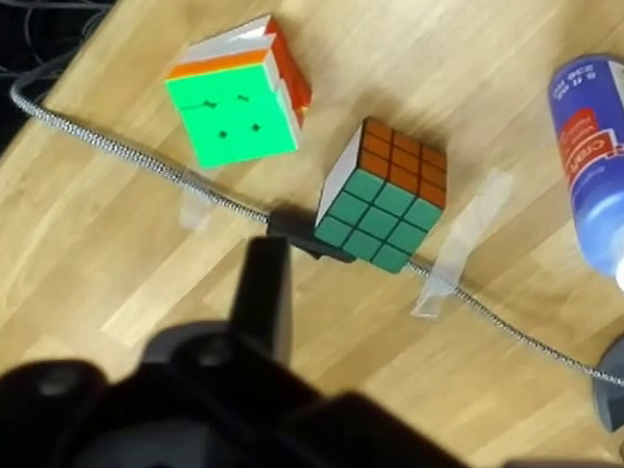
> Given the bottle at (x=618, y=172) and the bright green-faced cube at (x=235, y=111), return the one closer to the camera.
The closer one is the bottle.
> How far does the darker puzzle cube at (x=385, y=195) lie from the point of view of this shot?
I'd estimate 473 millimeters.
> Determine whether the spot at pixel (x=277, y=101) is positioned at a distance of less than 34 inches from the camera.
yes
